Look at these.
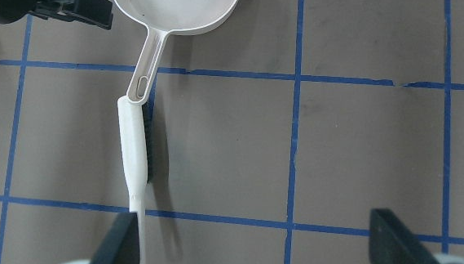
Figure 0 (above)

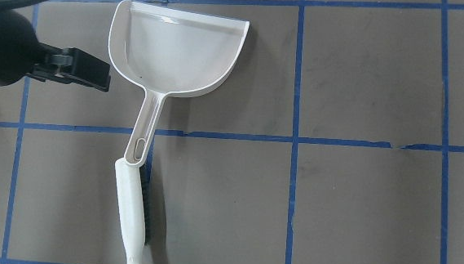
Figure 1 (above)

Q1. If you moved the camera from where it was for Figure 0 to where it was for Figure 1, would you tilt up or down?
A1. up

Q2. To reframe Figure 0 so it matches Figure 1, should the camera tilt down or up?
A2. up

